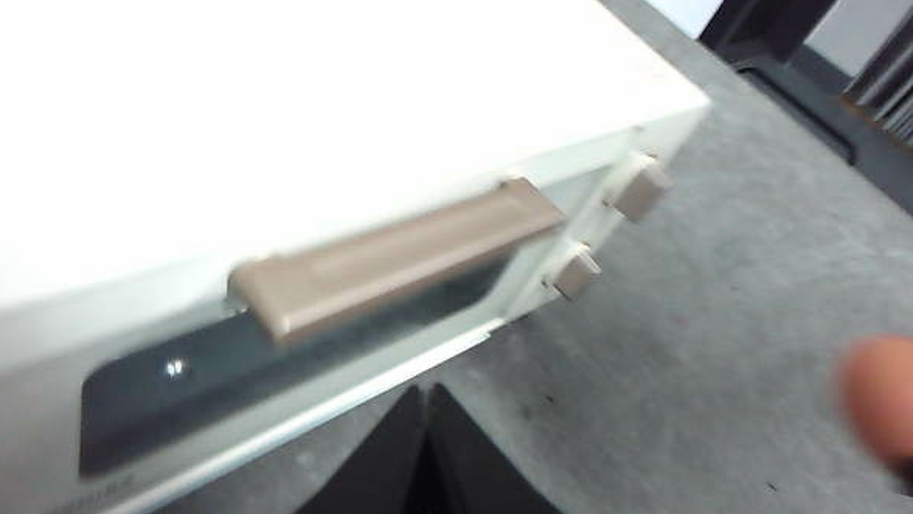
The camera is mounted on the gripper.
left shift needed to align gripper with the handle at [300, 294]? yes
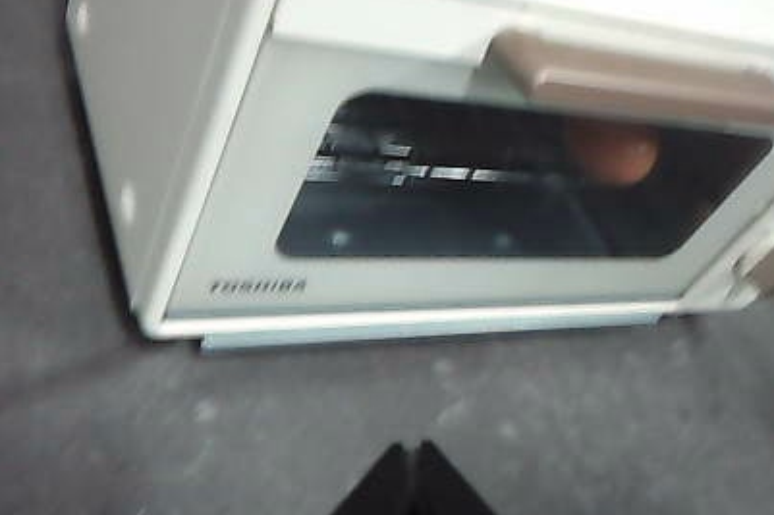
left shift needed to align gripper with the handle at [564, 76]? no
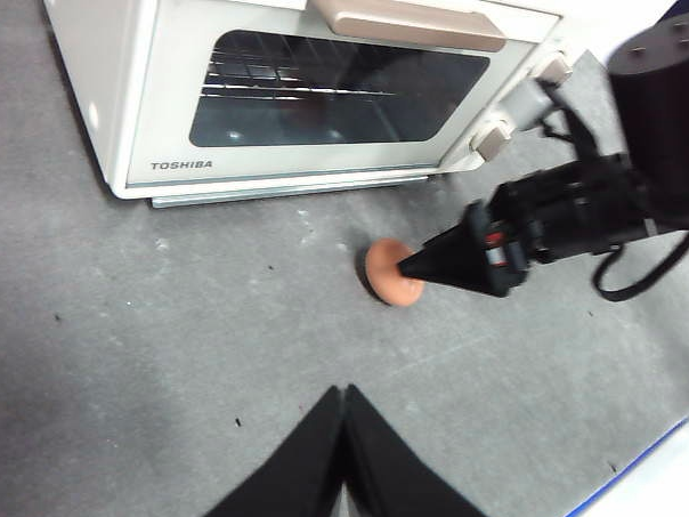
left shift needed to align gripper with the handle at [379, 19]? no
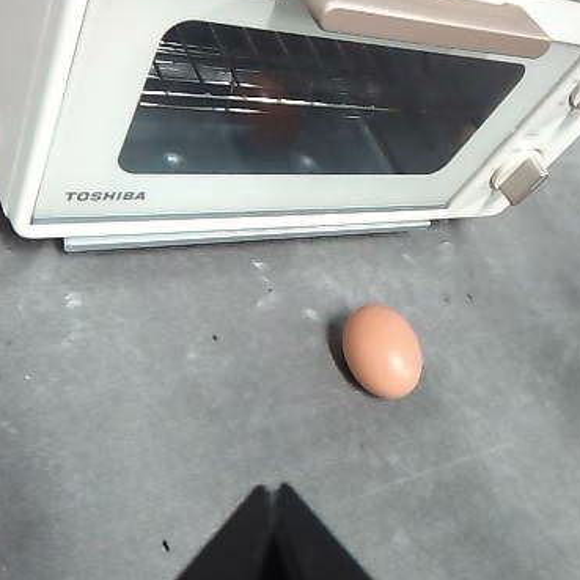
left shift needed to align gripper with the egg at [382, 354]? no
